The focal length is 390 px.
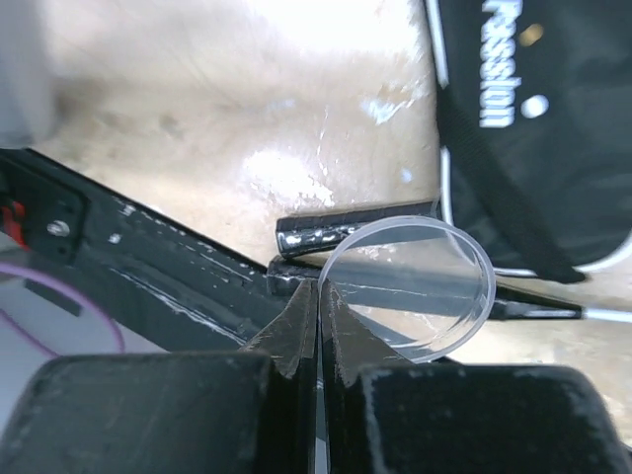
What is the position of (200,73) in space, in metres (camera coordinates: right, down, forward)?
(-0.090, -0.124, 0.283)

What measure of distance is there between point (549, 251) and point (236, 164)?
0.707ft

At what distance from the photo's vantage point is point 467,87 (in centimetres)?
20.9

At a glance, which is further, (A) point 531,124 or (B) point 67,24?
(B) point 67,24

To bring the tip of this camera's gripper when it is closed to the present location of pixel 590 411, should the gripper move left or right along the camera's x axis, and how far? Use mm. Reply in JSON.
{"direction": "right", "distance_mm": 23}

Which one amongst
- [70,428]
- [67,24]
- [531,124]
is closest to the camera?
[70,428]

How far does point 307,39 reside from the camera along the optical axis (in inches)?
10.19

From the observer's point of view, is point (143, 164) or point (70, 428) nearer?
point (70, 428)

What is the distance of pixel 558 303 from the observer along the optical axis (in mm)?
244

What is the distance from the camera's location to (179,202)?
313 mm

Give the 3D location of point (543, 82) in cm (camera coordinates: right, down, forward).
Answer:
(11.8, -8.6, 20.7)

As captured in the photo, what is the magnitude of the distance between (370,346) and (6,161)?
1.280 feet

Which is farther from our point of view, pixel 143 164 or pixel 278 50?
pixel 143 164

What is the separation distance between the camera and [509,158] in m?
0.21

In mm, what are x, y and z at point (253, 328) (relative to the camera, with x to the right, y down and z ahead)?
(-58, 70, 319)

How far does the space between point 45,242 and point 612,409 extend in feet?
1.55

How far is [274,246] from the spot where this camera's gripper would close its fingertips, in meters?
0.16

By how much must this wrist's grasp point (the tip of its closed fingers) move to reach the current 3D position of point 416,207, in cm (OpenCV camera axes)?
(6.1, -4.1, 10.2)

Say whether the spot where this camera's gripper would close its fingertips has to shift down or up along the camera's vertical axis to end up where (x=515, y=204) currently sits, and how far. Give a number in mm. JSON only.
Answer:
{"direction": "up", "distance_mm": 39}

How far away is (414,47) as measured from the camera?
24.4cm

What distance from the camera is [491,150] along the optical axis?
0.693 feet

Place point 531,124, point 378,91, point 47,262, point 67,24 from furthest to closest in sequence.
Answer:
point 47,262, point 67,24, point 378,91, point 531,124

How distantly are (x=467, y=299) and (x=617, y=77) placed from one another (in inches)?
5.87

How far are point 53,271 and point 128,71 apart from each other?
19.6 cm

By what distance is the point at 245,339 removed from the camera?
12.62 inches

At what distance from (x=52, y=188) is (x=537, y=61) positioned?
37.1 cm

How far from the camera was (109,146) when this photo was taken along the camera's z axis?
317 mm
